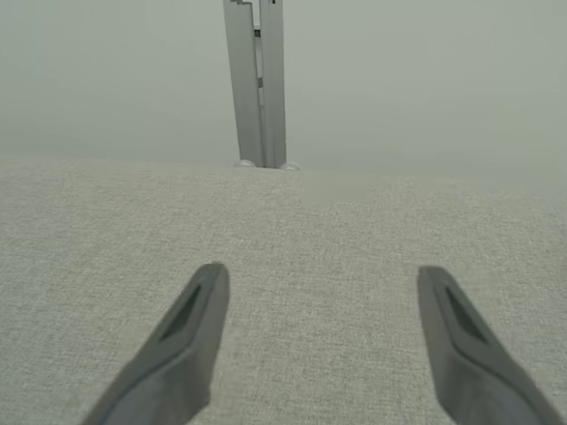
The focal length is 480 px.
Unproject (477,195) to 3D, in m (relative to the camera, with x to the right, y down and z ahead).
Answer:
(0.157, -0.014, 0.379)

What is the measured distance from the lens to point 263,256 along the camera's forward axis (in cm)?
30.5

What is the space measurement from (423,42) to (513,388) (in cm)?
63.8

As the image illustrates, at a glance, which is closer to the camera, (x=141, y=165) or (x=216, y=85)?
(x=141, y=165)

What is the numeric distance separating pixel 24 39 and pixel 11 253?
1.762ft

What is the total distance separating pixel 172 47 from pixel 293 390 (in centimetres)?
59.7

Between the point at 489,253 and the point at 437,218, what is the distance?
5.3 centimetres

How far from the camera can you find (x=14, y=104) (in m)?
0.78

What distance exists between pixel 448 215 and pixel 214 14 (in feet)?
1.53

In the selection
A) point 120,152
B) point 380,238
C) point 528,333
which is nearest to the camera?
point 528,333

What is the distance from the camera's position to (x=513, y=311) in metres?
0.26

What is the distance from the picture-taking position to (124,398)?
71 millimetres

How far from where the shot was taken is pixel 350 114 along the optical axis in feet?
2.31

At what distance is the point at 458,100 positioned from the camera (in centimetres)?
66.6

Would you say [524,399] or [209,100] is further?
[209,100]

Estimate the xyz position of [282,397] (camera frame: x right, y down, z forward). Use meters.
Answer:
(0.000, 0.084, 0.213)

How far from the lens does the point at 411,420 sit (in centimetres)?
20.1

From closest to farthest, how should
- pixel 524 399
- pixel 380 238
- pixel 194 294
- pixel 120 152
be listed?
pixel 524 399 < pixel 194 294 < pixel 380 238 < pixel 120 152

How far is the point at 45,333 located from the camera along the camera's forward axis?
251mm

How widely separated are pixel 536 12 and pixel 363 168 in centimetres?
30.6

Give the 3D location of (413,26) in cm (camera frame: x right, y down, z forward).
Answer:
(17.2, -24.4, 62.9)

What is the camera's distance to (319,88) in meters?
0.69
